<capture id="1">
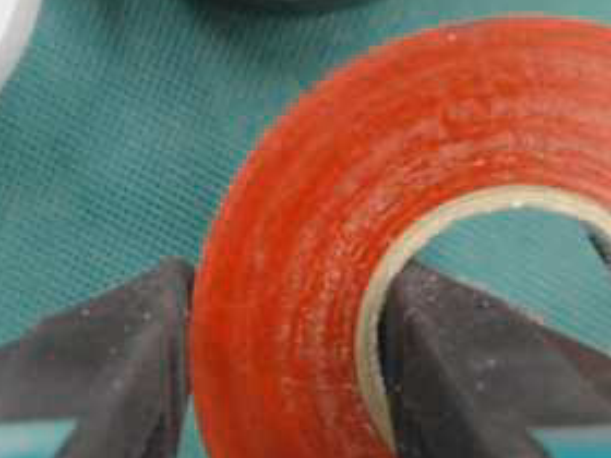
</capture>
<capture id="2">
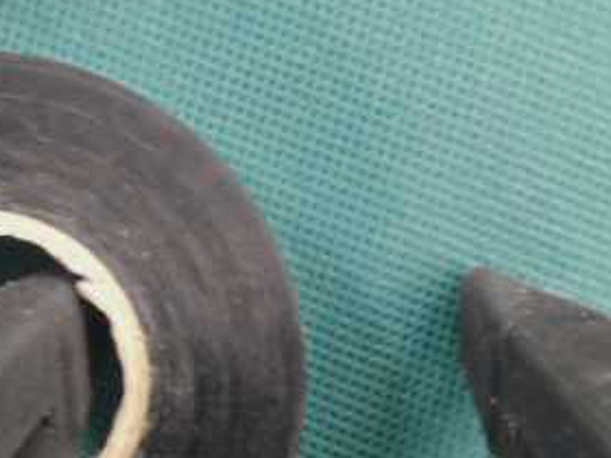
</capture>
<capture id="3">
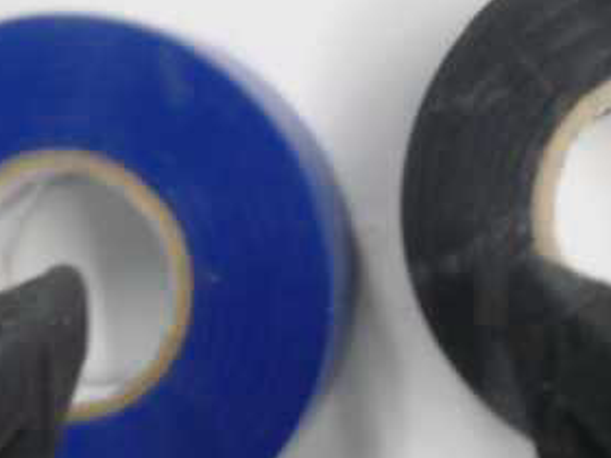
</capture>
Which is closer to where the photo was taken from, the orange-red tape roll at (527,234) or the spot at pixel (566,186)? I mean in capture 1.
The spot at pixel (566,186)
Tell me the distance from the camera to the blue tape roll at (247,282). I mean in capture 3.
17.9 centimeters
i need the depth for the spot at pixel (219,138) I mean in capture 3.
17.9 centimeters
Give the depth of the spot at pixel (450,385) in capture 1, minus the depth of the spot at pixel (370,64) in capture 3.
-8.3 centimeters
